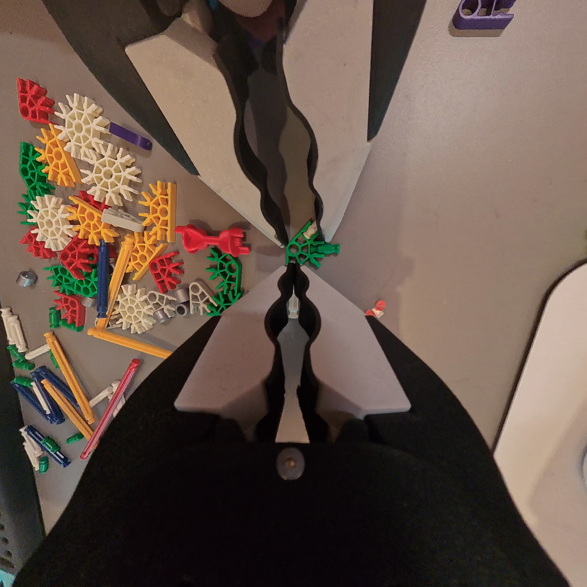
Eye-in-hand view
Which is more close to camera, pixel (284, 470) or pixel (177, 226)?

pixel (284, 470)

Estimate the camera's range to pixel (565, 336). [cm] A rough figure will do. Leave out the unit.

14

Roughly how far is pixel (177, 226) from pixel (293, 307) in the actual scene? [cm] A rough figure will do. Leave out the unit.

9

